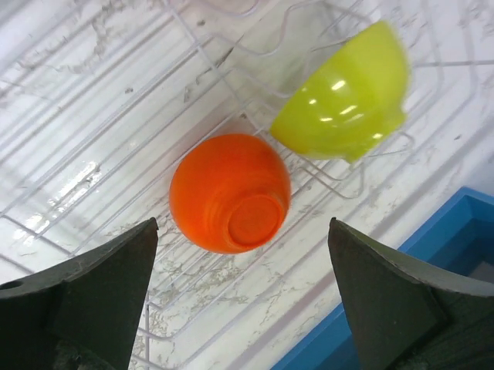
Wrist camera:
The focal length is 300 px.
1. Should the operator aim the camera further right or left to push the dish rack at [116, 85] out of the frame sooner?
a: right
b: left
a
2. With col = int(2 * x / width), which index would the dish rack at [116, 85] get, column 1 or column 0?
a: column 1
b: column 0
b
